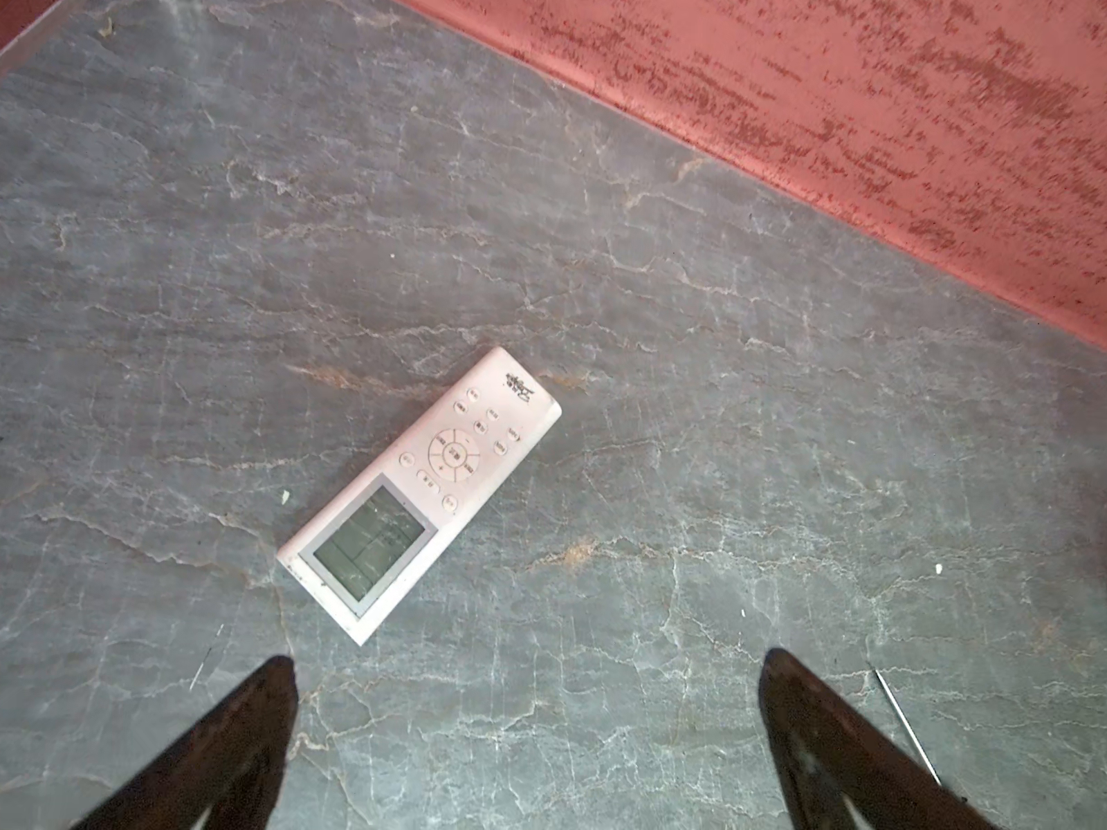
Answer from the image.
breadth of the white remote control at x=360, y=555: 5 centimeters
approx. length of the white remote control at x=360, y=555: 15 centimeters
